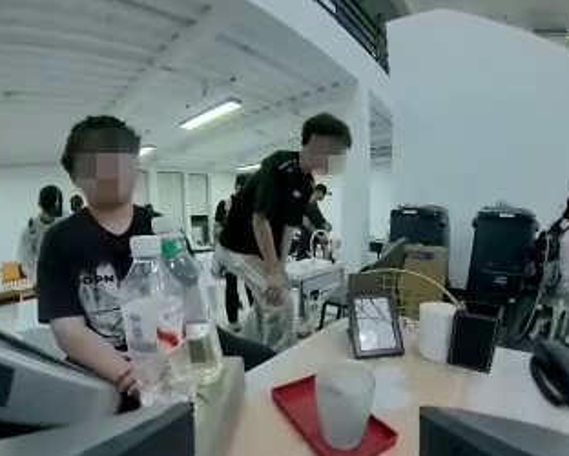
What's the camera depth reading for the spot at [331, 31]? 222 cm.
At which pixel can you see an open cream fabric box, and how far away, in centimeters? No open cream fabric box in this image.
